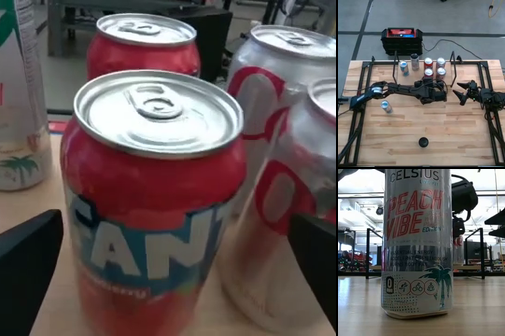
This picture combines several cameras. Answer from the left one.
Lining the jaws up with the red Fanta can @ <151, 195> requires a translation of 0.9 centimetres left and 2.0 centimetres up.
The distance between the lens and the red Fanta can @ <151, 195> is 8.6 centimetres.
